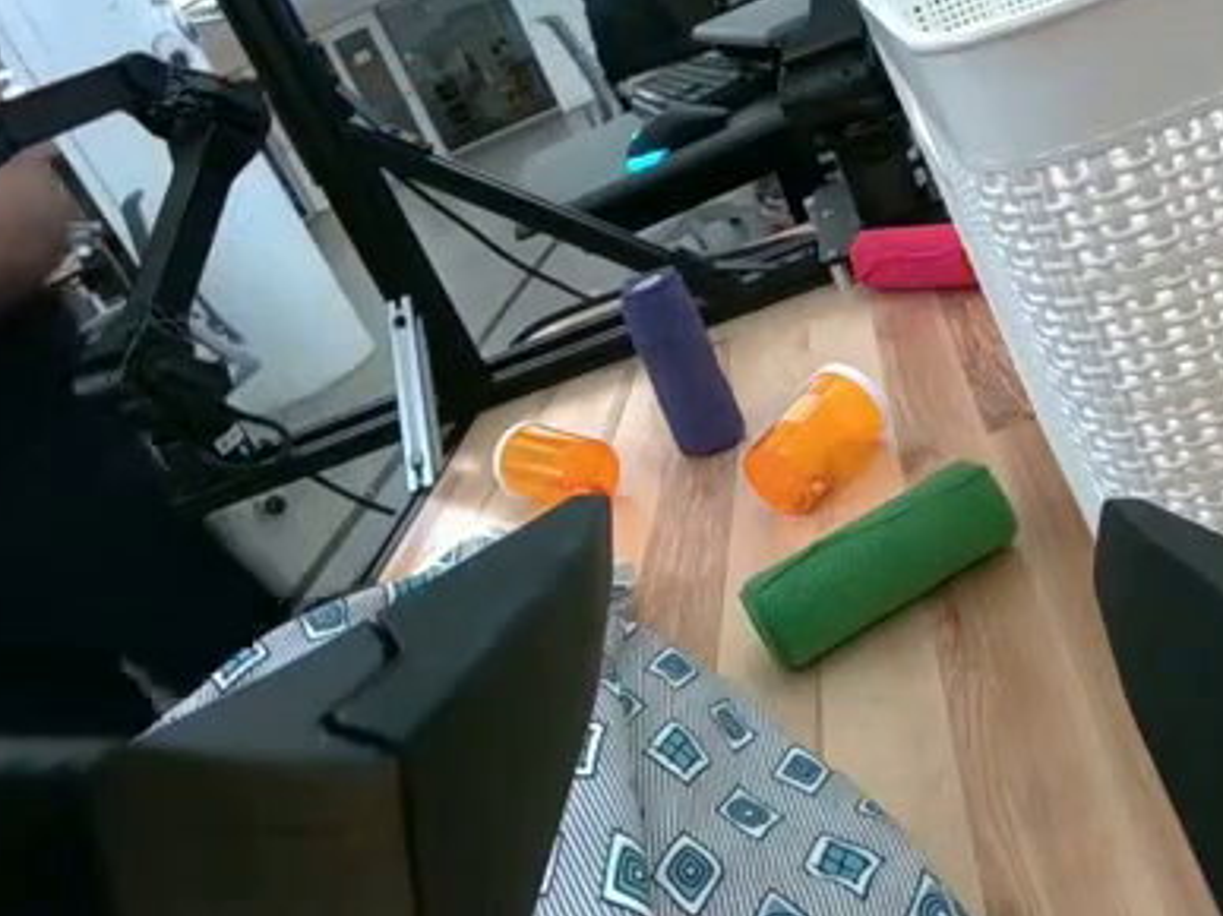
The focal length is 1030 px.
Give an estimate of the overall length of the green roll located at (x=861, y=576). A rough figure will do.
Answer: 0.11 m
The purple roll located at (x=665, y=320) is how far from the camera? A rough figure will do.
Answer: 0.55 m
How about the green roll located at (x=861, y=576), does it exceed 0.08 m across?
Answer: No
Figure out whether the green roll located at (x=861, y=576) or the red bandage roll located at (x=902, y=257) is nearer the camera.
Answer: The green roll
